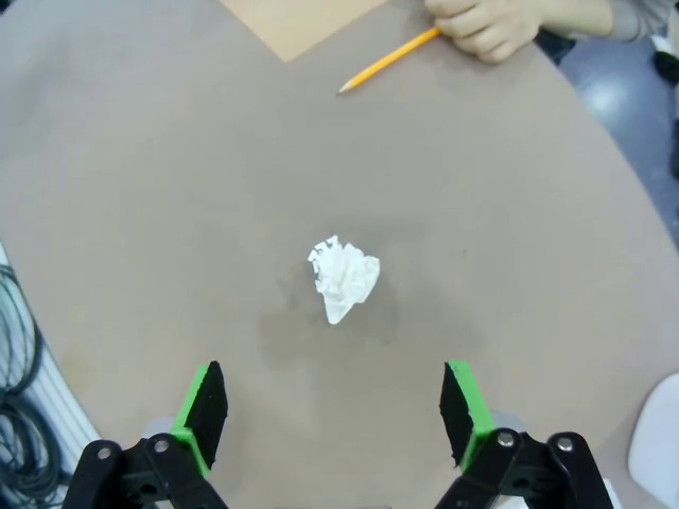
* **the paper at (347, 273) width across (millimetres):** 52
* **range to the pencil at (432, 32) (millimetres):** 308
